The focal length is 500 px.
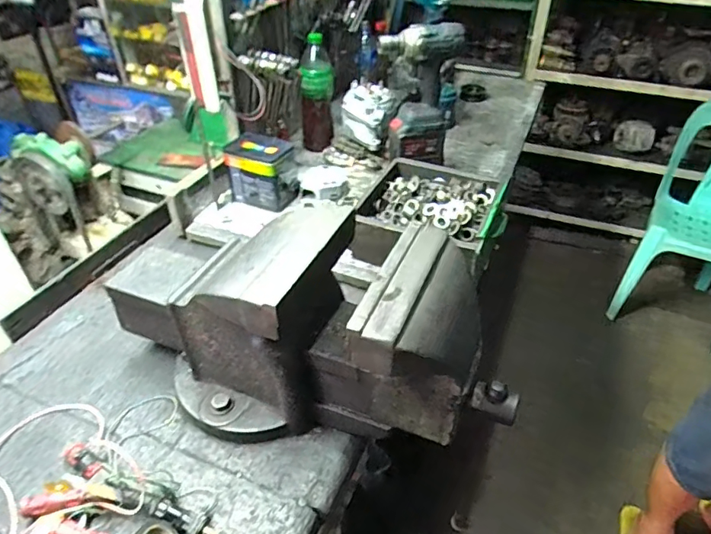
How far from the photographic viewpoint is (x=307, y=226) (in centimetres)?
61.8

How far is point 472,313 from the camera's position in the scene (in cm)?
58.0

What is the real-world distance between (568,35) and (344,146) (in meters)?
1.44

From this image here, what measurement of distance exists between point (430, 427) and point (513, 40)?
2.29 metres

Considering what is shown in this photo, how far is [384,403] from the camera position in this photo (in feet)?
2.03

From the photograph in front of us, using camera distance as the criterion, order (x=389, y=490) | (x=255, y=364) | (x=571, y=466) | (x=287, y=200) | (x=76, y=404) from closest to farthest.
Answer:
(x=255, y=364)
(x=76, y=404)
(x=287, y=200)
(x=389, y=490)
(x=571, y=466)

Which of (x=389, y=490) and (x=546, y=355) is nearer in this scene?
(x=389, y=490)

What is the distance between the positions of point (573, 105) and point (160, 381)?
2258 mm

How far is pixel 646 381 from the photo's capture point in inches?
78.40

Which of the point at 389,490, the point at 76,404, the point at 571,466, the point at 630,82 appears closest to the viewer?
the point at 76,404

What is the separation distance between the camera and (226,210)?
3.585 ft

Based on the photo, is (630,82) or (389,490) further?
(630,82)

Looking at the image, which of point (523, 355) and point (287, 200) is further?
point (523, 355)

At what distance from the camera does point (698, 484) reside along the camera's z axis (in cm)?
109.0

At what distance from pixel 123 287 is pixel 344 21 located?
37.59 inches

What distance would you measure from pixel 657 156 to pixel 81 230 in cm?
234.9

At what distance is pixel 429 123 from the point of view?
1.07 meters

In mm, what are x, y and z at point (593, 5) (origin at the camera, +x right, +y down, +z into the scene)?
(983, -1078, 2032)

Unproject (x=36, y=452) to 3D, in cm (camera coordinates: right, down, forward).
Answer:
(-43.2, 25.2, 68.9)

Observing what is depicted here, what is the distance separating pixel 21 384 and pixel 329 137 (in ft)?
2.80

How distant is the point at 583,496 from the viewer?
64.29 inches

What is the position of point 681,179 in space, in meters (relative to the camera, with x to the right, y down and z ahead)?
(1.477, -0.395, 2.216)

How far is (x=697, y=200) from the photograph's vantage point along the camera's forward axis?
202.0 cm
